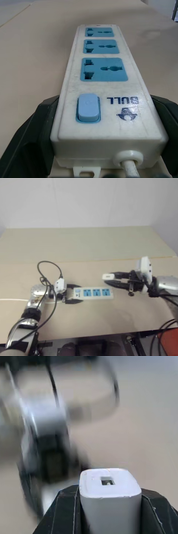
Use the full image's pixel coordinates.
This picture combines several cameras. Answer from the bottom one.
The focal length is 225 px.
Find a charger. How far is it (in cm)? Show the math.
Position in the image: (110, 522)
Edge pixels: (89, 533), (139, 533)
Span in pixels = 139 − 89 = 50 px
True span ≈ 1.8 cm
Depth = focal length × true span ÷ span in pixels = 225 × 1.8 ÷ 50 = 8.1 cm
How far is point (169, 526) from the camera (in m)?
0.065
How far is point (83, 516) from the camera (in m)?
0.076
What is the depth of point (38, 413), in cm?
23.5
